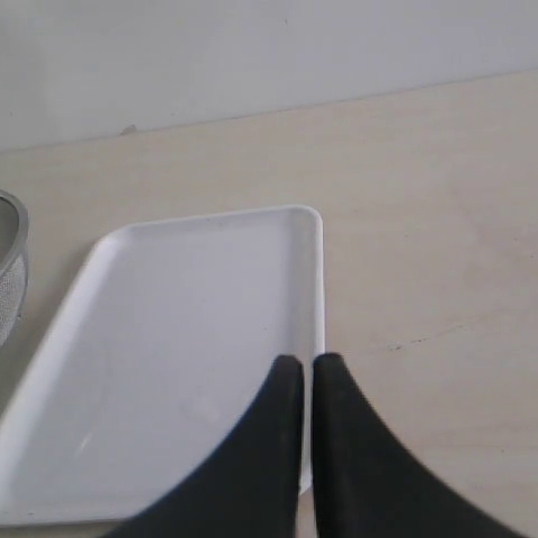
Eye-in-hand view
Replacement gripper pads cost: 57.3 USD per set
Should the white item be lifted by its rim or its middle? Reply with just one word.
Rim
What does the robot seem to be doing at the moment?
The gripper seems to be hovering near the edge of an empty container, though the exact task isn't clear.
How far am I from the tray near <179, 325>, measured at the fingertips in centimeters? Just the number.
29.9
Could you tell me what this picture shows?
A dark two-fingered gripper reaches over a pale wood-look surface with an empty white tray on it and part of a round, grey mesh-like container at the left edge.
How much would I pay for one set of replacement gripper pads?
One set of replacement gripper pads costs 57.3 USD.
